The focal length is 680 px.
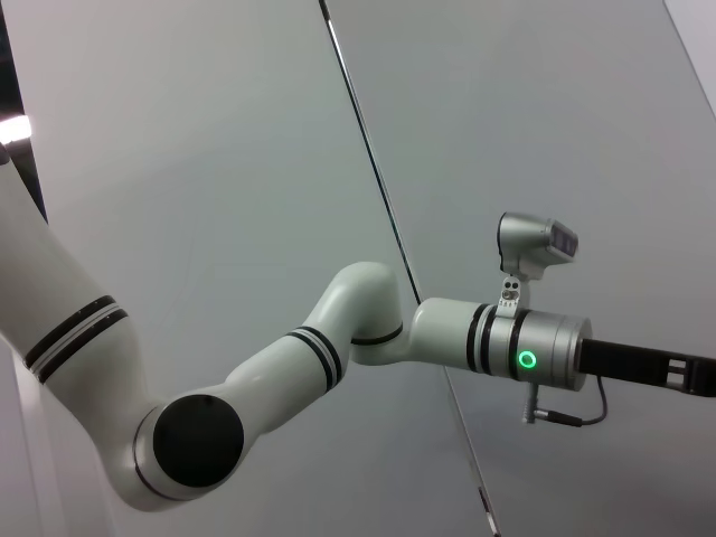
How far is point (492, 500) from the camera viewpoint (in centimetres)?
64.5

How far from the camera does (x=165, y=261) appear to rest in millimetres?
721

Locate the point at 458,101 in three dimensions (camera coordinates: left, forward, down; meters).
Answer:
(-0.103, 0.758, -0.188)

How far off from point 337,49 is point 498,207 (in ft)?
0.85

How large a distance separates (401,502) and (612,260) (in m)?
0.33

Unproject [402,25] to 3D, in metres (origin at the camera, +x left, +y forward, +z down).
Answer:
(-0.042, 0.782, -0.281)

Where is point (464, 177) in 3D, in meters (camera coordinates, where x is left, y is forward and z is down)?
(-0.108, 0.736, -0.101)

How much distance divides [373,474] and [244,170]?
0.35m

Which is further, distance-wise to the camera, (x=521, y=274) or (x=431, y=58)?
(x=431, y=58)

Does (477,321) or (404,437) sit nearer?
(477,321)

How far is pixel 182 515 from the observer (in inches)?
25.82

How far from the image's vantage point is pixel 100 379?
1.377 feet

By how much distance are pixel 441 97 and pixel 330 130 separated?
5.08 inches

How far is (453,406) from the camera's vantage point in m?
0.67

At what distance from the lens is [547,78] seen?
762 millimetres

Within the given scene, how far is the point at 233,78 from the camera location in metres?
0.77

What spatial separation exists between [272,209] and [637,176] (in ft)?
1.30

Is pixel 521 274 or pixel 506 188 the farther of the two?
pixel 506 188

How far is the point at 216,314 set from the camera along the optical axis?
2.314 feet

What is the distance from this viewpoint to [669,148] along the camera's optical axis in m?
0.75

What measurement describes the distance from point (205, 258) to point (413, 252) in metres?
0.22
